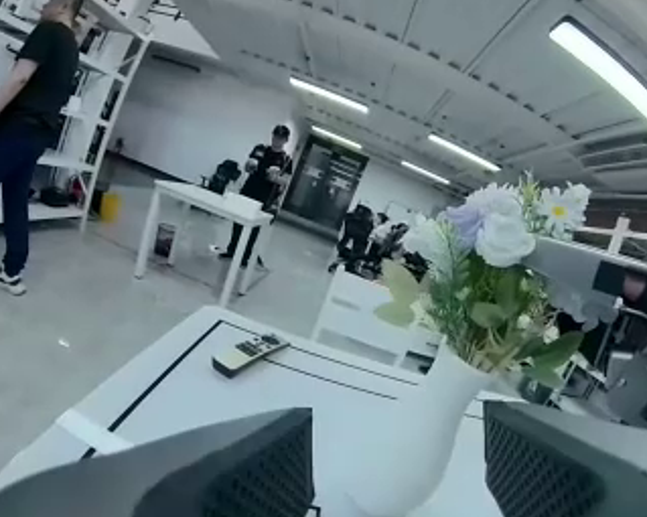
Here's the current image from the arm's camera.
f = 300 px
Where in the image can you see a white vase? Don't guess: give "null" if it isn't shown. x=404, y=440
